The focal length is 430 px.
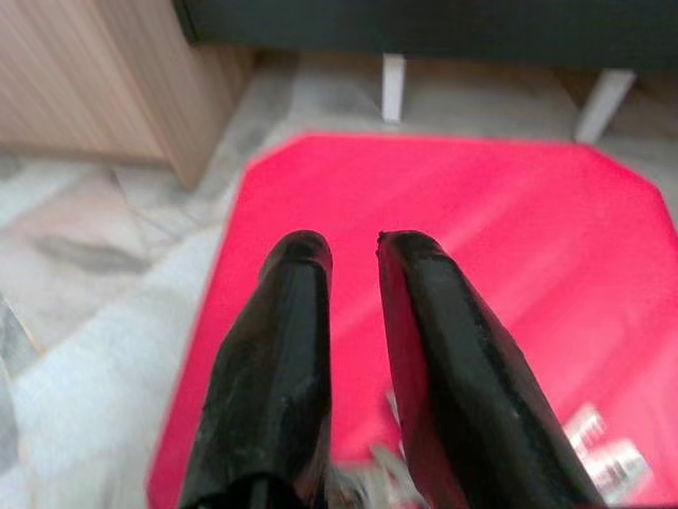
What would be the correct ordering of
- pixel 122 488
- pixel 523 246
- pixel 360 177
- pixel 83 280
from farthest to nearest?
1. pixel 83 280
2. pixel 122 488
3. pixel 360 177
4. pixel 523 246

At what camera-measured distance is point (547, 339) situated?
0.665 ft

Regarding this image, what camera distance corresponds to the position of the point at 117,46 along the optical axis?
0.604 meters

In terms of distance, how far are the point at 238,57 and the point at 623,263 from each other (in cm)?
92.9

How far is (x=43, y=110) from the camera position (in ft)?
2.435

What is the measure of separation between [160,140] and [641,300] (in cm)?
74.2

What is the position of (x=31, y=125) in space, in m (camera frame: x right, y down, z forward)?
(-0.565, -0.233, 0.785)

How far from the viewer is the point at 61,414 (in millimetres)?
642

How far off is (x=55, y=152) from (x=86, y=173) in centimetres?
7.6

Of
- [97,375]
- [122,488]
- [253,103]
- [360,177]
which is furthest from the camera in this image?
[253,103]

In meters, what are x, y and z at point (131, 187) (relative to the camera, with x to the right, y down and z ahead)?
(-0.425, -0.133, 0.880)

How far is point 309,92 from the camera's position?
3.321 ft

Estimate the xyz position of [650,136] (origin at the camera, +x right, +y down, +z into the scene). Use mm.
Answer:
(644, -238, 874)

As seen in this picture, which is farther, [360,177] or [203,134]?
[203,134]

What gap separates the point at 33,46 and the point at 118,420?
565 millimetres

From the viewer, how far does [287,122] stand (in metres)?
0.957

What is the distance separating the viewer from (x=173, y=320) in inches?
28.07

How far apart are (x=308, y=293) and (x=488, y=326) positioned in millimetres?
27

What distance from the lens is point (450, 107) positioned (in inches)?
37.45

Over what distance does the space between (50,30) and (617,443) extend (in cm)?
77.3

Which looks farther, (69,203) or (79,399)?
(69,203)

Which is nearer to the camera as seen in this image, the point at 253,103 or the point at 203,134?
the point at 203,134

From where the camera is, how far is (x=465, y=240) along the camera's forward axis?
23.6 cm
